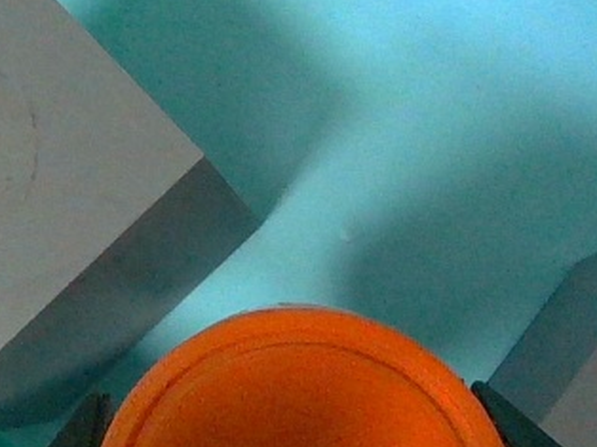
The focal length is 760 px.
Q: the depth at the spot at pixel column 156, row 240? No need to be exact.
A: around 0.17 meters
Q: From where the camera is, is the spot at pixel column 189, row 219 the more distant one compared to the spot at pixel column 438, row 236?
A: no
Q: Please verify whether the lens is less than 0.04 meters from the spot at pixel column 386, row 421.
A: no
